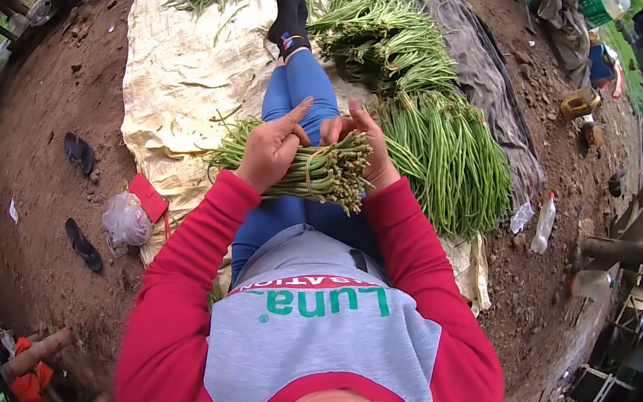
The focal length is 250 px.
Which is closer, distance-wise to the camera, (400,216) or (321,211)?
(400,216)

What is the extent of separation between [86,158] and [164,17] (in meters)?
0.66

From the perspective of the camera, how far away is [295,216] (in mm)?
526

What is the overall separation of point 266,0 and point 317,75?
1.571ft

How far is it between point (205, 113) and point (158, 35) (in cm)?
44.2

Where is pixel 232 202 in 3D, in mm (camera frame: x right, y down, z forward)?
(-124, 3, 334)

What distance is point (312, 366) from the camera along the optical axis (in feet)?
0.62

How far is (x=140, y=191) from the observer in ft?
2.24

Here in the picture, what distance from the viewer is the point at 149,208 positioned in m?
0.69

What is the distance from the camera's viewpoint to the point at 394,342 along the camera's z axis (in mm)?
217

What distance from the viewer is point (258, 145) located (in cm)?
32.6

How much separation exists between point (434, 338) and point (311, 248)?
0.864 ft

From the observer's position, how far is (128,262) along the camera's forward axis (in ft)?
2.28

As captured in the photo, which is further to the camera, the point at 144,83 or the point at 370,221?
the point at 144,83

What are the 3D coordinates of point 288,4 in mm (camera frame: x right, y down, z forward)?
(-92, -584, 573)

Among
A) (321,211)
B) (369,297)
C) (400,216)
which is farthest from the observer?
(321,211)

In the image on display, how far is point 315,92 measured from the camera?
57.4 centimetres

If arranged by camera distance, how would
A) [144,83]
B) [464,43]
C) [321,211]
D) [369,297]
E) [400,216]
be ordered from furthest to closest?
1. [464,43]
2. [144,83]
3. [321,211]
4. [400,216]
5. [369,297]

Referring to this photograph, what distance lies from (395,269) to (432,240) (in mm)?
81

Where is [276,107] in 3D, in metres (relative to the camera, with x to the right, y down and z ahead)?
(-0.113, -0.236, 0.591)

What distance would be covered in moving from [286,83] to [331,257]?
1.531 ft

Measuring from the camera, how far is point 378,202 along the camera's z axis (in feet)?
1.35

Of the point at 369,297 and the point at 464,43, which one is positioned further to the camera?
the point at 464,43
